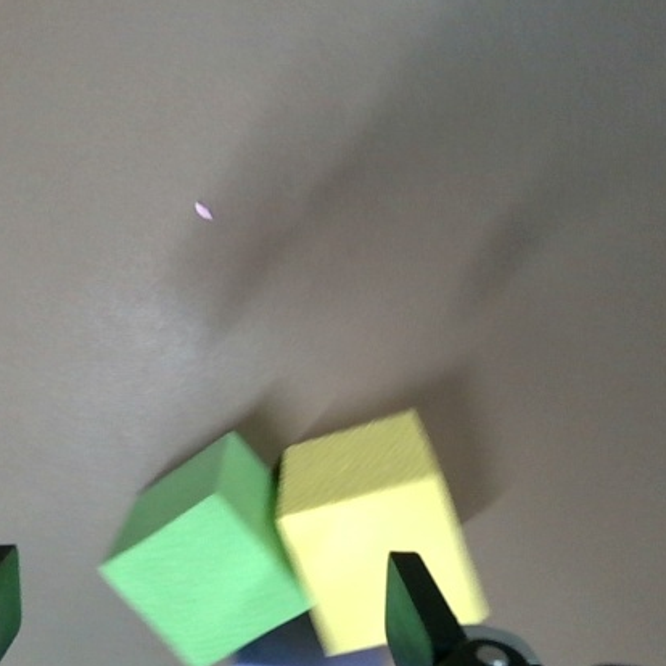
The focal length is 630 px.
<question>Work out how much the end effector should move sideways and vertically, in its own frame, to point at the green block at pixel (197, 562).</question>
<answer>8 mm to the left / 27 mm down</answer>
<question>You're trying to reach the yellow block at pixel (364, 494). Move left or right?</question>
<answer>right</answer>
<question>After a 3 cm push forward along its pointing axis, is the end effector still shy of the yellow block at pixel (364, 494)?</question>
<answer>yes</answer>
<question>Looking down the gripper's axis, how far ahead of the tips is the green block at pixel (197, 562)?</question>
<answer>73 mm</answer>
